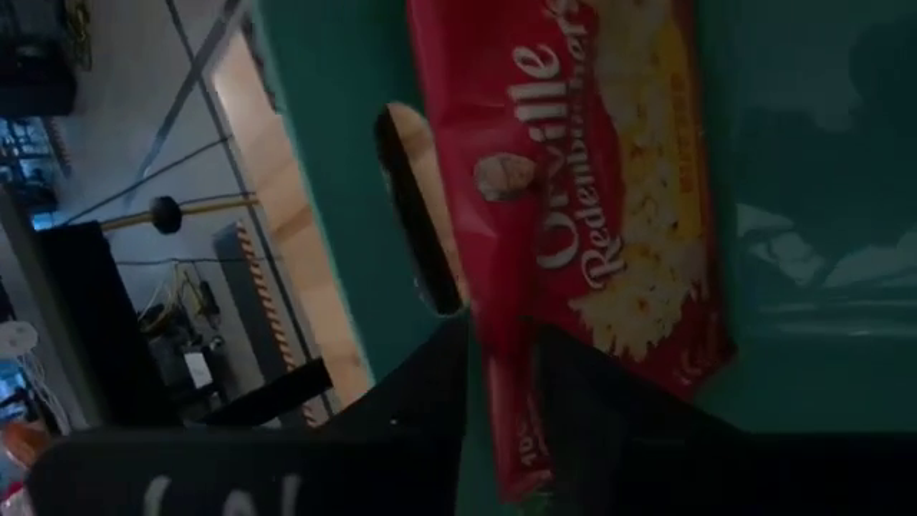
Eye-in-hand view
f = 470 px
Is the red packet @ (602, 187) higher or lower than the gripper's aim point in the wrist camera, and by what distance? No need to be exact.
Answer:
up 3 cm
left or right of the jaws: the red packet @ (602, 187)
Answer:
right
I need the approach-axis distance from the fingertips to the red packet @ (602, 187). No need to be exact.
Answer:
roughly 2 cm
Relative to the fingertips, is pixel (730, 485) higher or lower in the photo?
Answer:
lower
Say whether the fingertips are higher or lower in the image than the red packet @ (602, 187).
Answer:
lower
